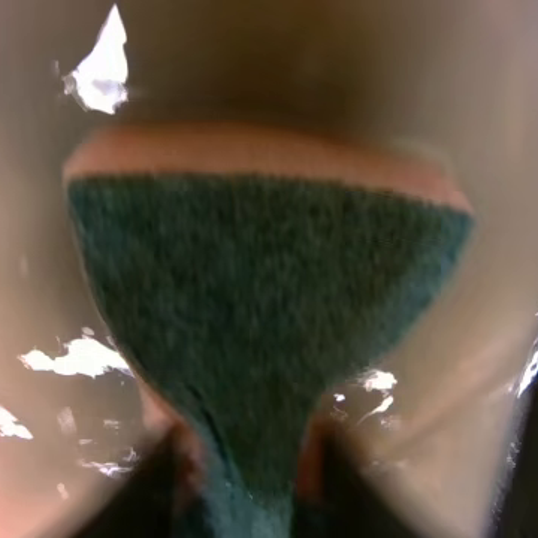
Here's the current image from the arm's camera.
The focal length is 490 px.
How far is the sponge from the end of the gripper fingers (cm)? Just the number. 4.6
